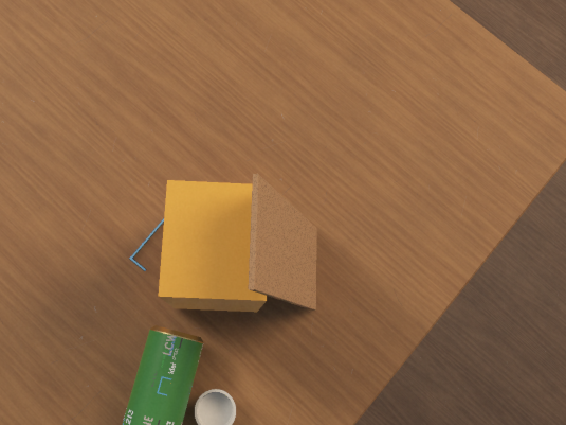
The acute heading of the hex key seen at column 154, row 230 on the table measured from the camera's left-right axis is 52 degrees.
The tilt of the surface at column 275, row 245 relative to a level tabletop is 70 degrees.
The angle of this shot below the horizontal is 76 degrees.
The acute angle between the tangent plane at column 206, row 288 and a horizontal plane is 0 degrees.
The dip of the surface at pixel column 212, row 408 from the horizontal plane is 0 degrees.
